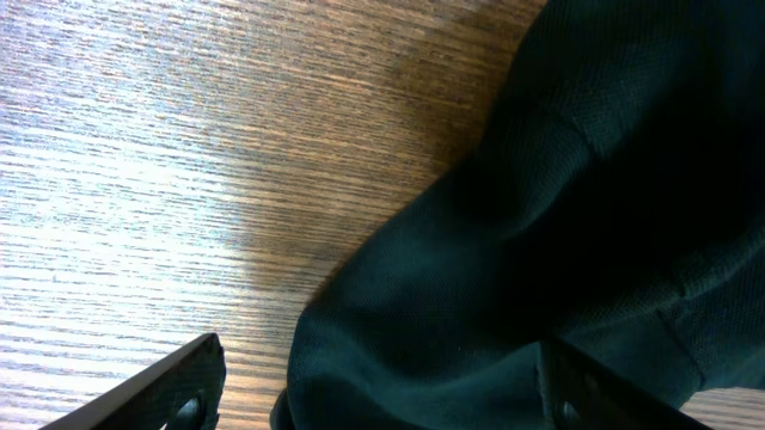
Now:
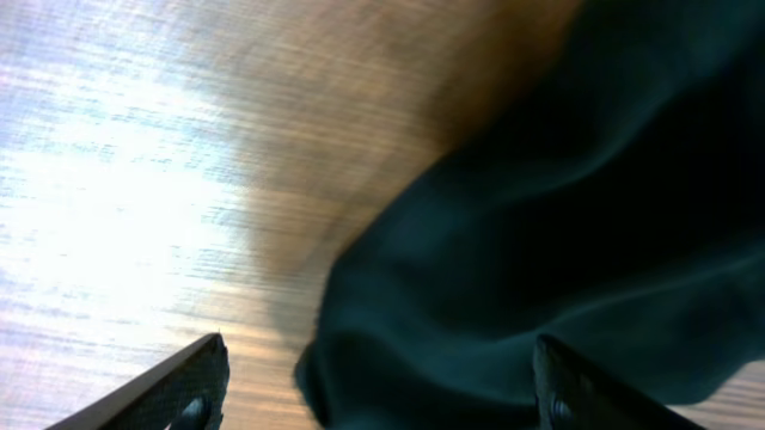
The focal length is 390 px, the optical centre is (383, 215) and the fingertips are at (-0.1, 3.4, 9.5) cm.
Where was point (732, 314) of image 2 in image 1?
[673, 348]
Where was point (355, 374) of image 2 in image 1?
[330, 416]
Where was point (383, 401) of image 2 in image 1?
out of view
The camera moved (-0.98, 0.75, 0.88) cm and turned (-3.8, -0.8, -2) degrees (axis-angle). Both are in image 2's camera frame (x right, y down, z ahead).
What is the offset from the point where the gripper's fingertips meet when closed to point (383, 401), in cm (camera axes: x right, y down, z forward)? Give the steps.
Match in image 1: out of view, so can't triangulate
Depth by eye ≈ 12.8 cm
Right of the camera = (x − centre x) × depth / focal length = (383 − 383) × 12.8 / 390 = 0.0 cm
Down from the camera = (y − centre y) × depth / focal length = (401 − 215) × 12.8 / 390 = 6.1 cm
Offset = (right, down, depth) − fingertips = (0.0, 6.1, 12.8) − (-0.1, 3.4, 9.5) = (0.1, 2.7, 3.3) cm
Between the fingers? no
